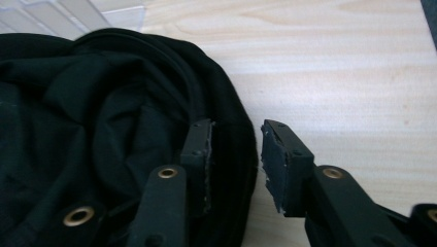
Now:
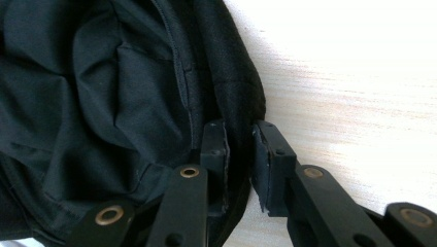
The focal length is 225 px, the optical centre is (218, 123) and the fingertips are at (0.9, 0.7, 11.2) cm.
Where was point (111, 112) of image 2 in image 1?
[124, 152]
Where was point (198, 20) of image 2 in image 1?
[211, 88]
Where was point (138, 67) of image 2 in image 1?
[155, 121]
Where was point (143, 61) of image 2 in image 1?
[160, 117]
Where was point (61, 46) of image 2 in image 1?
[92, 102]
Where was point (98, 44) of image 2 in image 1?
[126, 101]
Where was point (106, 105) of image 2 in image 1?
[121, 145]
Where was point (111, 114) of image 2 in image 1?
[123, 153]
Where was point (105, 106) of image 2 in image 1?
[120, 146]
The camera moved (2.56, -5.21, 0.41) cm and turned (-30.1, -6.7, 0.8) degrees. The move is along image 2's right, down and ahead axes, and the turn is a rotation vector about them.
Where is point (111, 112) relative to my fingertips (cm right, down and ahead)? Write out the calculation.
Match in image 1: (124, 152)
Lens distortion: small
Corrected for the turn = (124, 152) rotated by (30.1, 6.7, -0.8) degrees = (148, 31)
Disparity in y = 31 - 112 = -81 px
Pixels from centre = 31 - 123 = -92 px
Depth = (focal length · move down - pixels from centre · move ahead) / disparity = (225 · (-5.21) - (-92) · 0.41) / (-81) = (-1172.25 - (-37.72)) / (-81) = -1134.53 / (-81) = 14.0 cm
Right of the camera = (x - centre x) · depth / focal length = (111 - 218) · 14.0 / 225 = -6.7 cm
Down from the camera = (y - centre y) · depth / focal length = (112 - 123) · 14.0 / 225 = -0.7 cm
From the fingertips = (right, down, depth) - fingertips = (-6.7, -0.7, 14.0) - (0.9, 0.7, 11.2) = (-7.6, -1.4, 2.8) cm
Would the fingertips close on that exact spot? no
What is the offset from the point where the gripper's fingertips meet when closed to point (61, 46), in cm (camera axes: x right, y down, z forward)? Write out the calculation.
Match in image 1: (92, 102)
Lens distortion: small
Corrected for the turn = (92, 102) rotated by (30.1, 6.7, -0.8) degrees = (102, -29)
Disparity in y = -29 - 46 = -75 px
Pixels from centre = -29 - 123 = -152 px
Depth = (focal length · move down - pixels from centre · move ahead) / disparity = (225 · (-5.21) - (-152) · 0.41) / (-75) = (-1172.25 - (-62.32)) / (-75) = -1109.93 / (-75) = 14.8 cm
Right of the camera = (x - centre x) · depth / focal length = (61 - 218) · 14.8 / 225 = -10.3 cm
Down from the camera = (y - centre y) · depth / focal length = (46 - 123) · 14.8 / 225 = -5.1 cm
From the fingertips = (right, down, depth) - fingertips = (-10.3, -5.1, 14.8) - (0.9, 0.7, 11.2) = (-11.2, -5.8, 3.6) cm
Would the fingertips close on that exact spot? no
